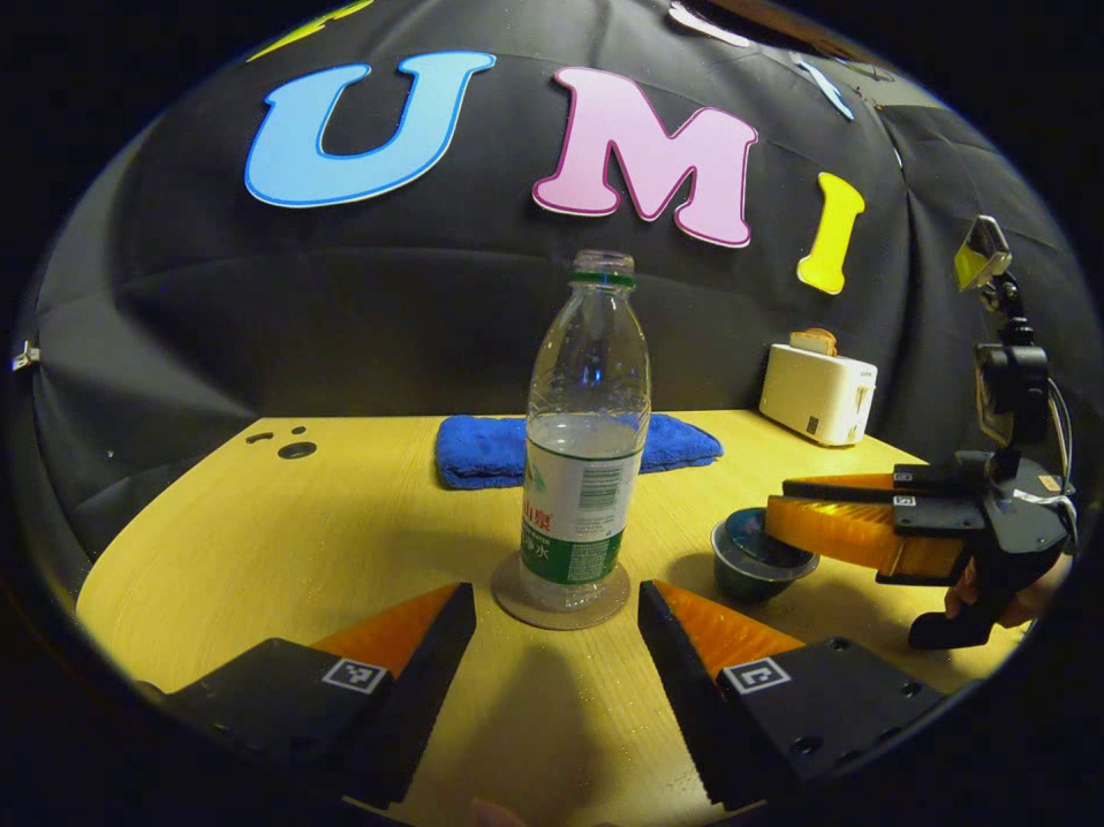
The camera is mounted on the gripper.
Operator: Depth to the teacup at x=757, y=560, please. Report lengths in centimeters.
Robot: 18.1 centimeters from the camera.
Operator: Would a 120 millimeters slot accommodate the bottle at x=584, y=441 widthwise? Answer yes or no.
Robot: yes
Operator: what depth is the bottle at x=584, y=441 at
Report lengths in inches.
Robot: It's about 6.1 inches away.
